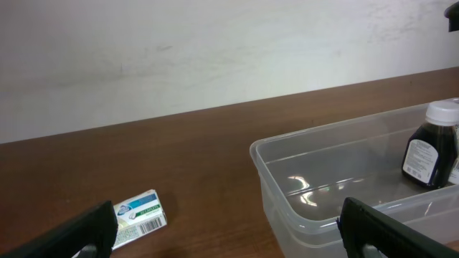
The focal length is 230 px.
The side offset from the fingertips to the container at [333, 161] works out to fourteen centimetres to the right.
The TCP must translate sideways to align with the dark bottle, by twenty-five centimetres to the right.
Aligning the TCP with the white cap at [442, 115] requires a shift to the right.
